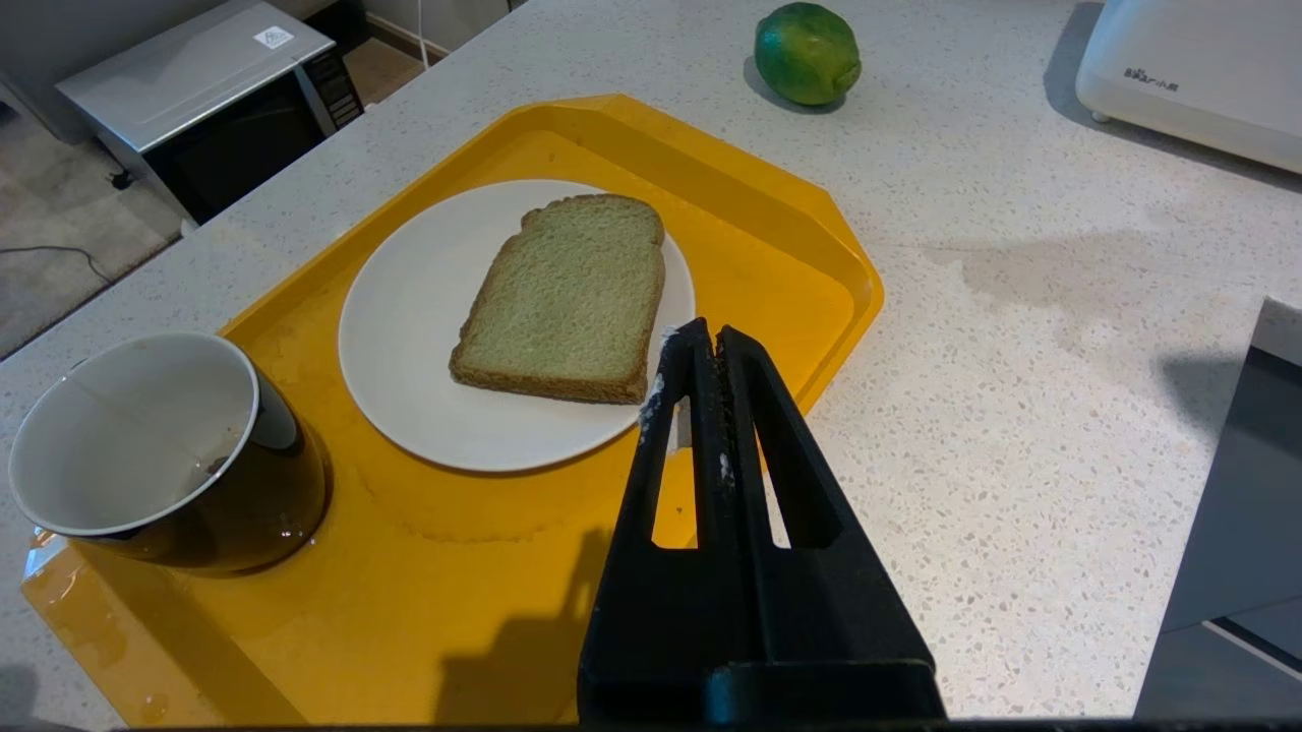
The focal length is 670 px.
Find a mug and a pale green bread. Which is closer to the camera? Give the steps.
Mug: pixel (169, 469), depth ≈ 30.7 cm
Pale green bread: pixel (553, 344), depth ≈ 35.1 cm
Compare the depths: 30.7 < 35.1
Closer to the camera: mug
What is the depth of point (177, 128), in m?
1.307
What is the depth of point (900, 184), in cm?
45.7
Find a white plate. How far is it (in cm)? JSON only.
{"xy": [472, 428], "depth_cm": 34.7}
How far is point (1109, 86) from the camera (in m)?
0.453
